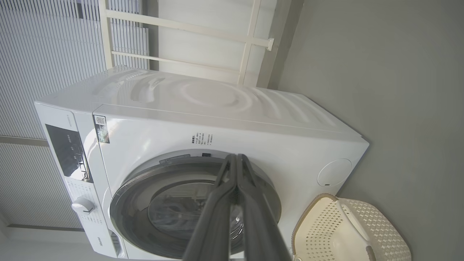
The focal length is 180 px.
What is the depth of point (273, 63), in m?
1.104
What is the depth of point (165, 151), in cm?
42.1
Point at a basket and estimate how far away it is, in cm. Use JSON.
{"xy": [343, 232], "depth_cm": 56.5}
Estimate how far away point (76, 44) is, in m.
1.091
